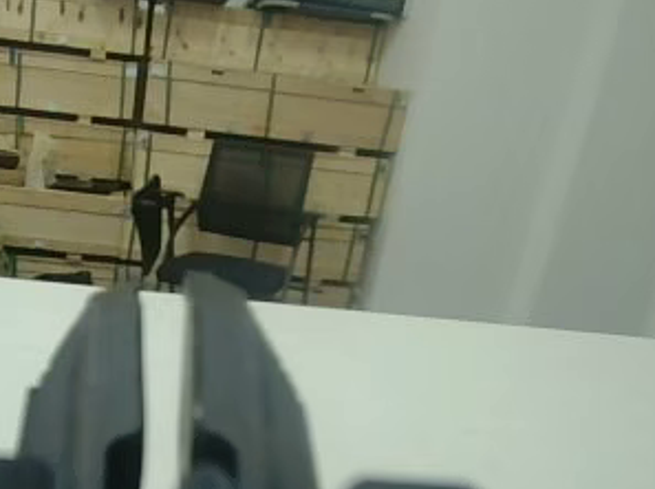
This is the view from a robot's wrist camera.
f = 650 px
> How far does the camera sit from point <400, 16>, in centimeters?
261.0 cm
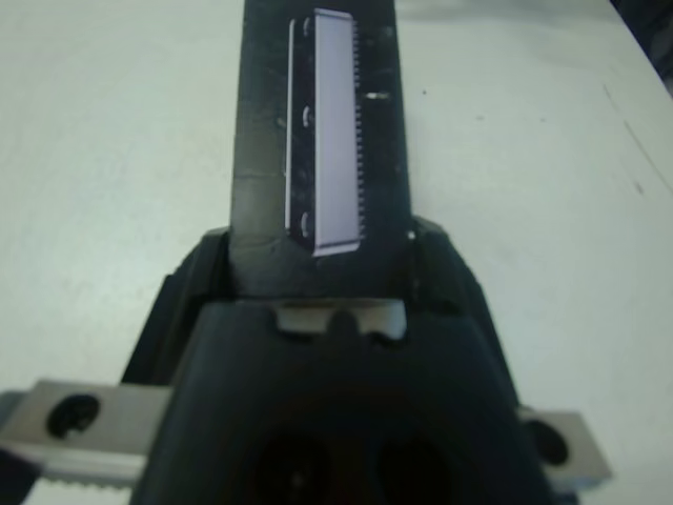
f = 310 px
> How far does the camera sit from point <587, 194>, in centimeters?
15.0 cm
